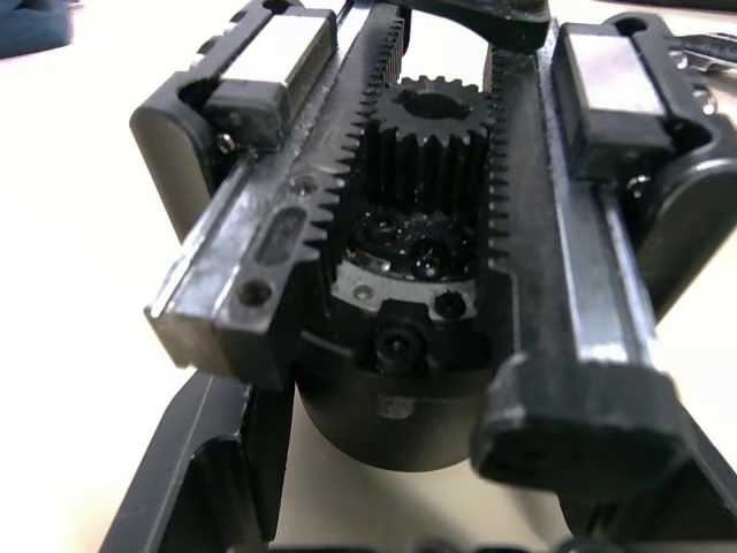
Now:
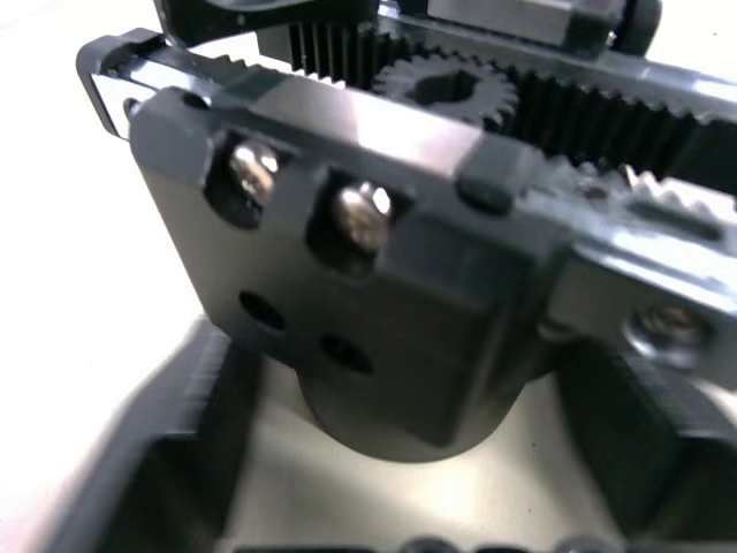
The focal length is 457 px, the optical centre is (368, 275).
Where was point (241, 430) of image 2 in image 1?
on the gripper
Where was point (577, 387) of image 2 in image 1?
on the gripper
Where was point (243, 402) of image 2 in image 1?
on the gripper
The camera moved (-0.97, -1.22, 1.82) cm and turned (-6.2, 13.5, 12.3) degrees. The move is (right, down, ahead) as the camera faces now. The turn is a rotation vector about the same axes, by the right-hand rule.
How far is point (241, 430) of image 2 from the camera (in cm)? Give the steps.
Same point in image 1: it moves with the camera, so can't triangulate
Depth ≈ 6.8 cm
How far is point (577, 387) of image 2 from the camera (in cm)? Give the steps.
Same point in image 1: it moves with the camera, so can't triangulate
Depth ≈ 7.1 cm
